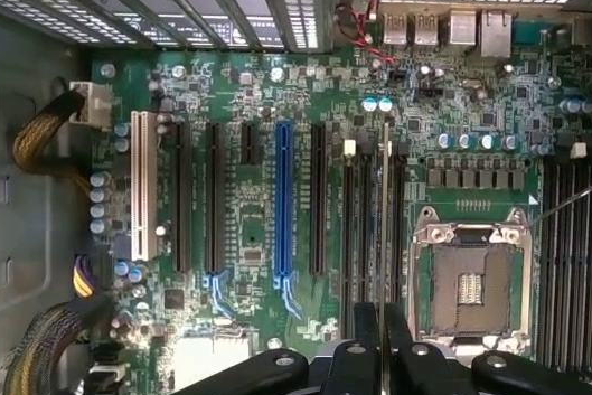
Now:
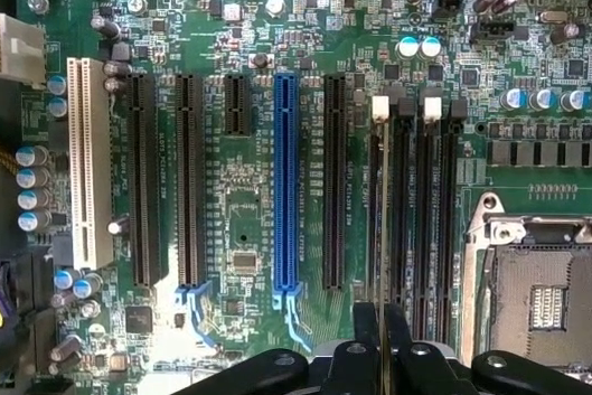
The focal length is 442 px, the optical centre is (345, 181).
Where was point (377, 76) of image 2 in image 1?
[348, 124]
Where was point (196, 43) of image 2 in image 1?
[219, 99]
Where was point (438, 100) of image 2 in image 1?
[389, 142]
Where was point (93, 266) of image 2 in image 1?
[145, 258]
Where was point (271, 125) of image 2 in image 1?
[273, 158]
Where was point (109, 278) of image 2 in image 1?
[152, 268]
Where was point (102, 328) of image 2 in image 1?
[146, 305]
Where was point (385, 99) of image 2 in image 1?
[353, 141]
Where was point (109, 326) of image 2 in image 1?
[151, 303]
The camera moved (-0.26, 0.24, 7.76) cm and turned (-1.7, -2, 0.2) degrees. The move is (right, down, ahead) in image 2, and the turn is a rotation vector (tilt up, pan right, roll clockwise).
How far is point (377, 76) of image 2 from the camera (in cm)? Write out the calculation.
In image 1: (348, 124)
Lens distortion: small
Corrected for the turn = (348, 124) rotated by (1.7, 2, -0.2) degrees = (363, 111)
Shift in y = 111 − 76 = 35 px
Pixels from centre = 111 − 181 = -70 px
Depth = (focal length × move down − pixels from centre × move ahead) / shift = (442 × 0.24 − (-70) × 7.76) / 35 = (106.08 − (-543.2)) / 35 = 649.28 / 35 = 18.6 cm
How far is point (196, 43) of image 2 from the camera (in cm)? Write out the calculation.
In image 1: (219, 99)
Lens distortion: small
Corrected for the turn = (219, 99) rotated by (1.7, 2, -0.2) degrees = (235, 87)
Shift in y = 87 − 43 = 44 px
Pixels from centre = 87 − 181 = -94 px
Depth = (focal length × move down − pixels from centre × move ahead) / shift = (442 × 0.24 − (-94) × 7.76) / 44 = (106.08 − (-729.44)) / 44 = 835.52 / 44 = 19.0 cm
